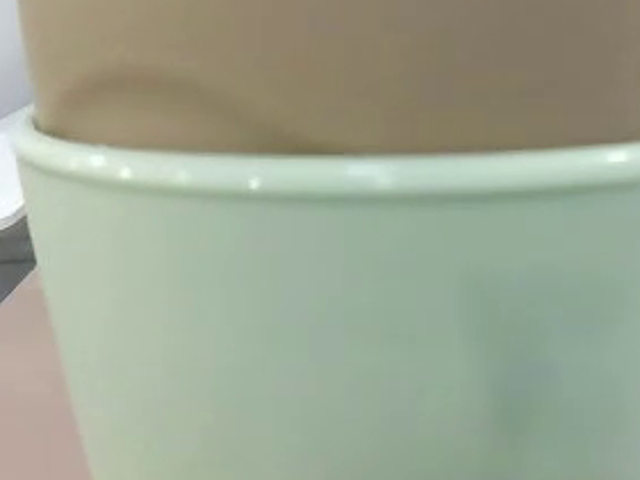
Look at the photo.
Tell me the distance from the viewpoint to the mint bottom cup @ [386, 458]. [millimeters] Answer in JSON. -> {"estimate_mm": 65}
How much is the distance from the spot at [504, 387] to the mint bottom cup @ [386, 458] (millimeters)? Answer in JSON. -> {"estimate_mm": 11}
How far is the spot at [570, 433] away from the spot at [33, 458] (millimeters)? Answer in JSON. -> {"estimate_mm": 502}
